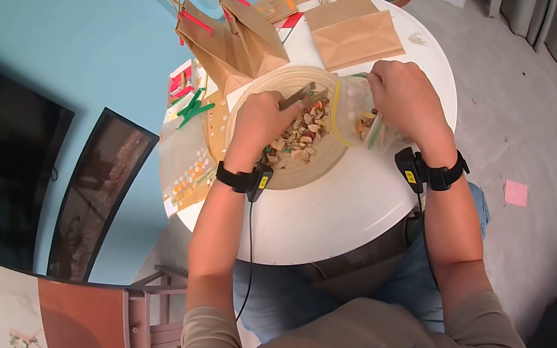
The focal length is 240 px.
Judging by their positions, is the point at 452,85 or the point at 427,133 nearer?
the point at 427,133

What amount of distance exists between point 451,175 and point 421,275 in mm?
273

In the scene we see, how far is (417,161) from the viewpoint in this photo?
0.283 m

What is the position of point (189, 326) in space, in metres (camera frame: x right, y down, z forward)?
(-0.136, 0.231, 0.284)

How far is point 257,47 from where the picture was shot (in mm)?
557

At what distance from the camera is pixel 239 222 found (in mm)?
415

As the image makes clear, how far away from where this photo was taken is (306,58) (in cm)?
58.1

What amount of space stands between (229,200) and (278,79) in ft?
1.081

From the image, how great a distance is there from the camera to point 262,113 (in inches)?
15.03

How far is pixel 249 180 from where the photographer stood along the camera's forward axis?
0.401 meters

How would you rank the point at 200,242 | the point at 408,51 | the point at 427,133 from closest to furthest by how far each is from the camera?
the point at 427,133, the point at 200,242, the point at 408,51

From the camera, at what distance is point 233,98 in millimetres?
639

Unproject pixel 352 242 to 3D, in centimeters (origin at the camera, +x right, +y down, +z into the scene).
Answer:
(13.8, 12.8, 41.2)

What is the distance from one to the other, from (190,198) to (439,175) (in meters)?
0.564

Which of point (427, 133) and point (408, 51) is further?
point (408, 51)

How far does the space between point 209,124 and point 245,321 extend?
1.818ft

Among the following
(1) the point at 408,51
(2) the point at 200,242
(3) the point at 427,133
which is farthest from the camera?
(1) the point at 408,51

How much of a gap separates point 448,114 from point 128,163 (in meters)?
1.333

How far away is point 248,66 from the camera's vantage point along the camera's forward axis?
0.617 meters

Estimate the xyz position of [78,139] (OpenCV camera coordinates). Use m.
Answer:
(-0.914, -0.154, 0.772)

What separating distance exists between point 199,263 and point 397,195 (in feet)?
1.219

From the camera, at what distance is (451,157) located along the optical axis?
0.759ft
